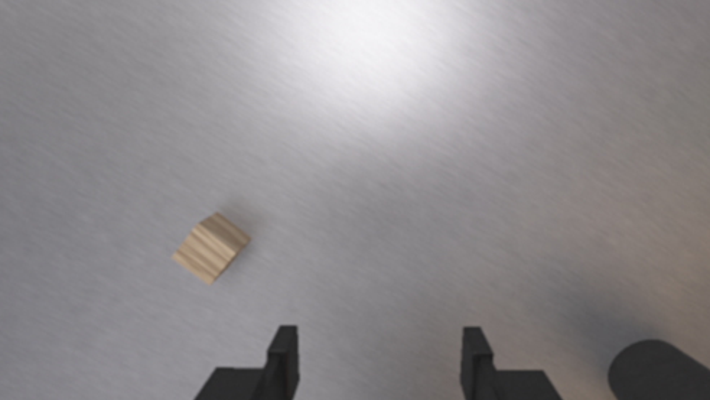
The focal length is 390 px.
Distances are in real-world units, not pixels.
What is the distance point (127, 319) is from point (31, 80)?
15.0 centimetres

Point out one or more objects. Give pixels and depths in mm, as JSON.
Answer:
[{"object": "block", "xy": [211, 247], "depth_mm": 219}]

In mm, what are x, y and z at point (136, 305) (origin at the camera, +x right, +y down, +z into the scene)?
(-137, 67, 260)

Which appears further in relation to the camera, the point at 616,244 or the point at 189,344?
the point at 189,344

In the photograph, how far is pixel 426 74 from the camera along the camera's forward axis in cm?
21.3

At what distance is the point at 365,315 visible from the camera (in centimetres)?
24.8

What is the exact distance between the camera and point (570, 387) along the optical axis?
0.247 m

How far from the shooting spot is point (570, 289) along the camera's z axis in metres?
0.233

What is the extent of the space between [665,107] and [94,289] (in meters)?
0.357

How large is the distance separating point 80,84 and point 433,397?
28.5cm

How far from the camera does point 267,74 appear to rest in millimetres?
221

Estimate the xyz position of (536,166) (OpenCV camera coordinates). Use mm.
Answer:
(105, -19, 218)

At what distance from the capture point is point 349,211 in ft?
0.767

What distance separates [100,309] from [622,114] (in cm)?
33.7

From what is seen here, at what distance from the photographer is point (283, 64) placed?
21.9 centimetres

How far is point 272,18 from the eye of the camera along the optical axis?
0.703 feet
